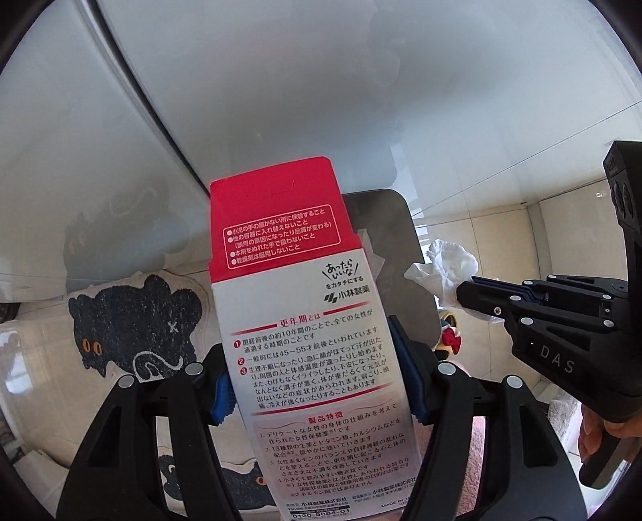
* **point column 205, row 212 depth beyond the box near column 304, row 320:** 14.9 centimetres.
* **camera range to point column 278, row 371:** 7.4 centimetres.
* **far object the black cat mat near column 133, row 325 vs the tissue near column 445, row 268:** The black cat mat.
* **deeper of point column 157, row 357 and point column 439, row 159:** Point column 157, row 357.
